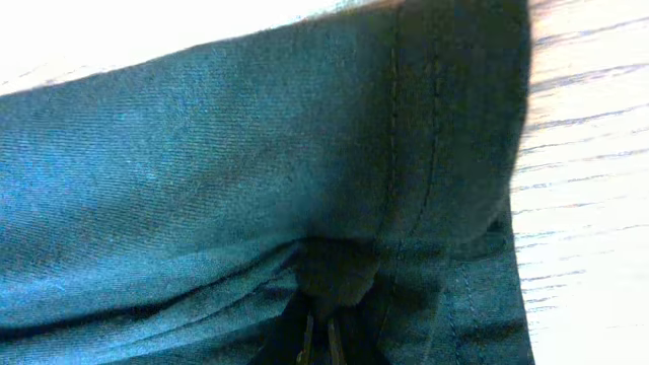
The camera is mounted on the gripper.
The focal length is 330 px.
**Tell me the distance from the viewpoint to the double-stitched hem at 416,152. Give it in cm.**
7.4 centimetres.

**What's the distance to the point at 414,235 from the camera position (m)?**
0.086 metres.

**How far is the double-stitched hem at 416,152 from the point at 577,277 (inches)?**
2.5 inches.

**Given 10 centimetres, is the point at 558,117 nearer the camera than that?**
Yes.

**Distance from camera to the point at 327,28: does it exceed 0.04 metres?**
Yes.

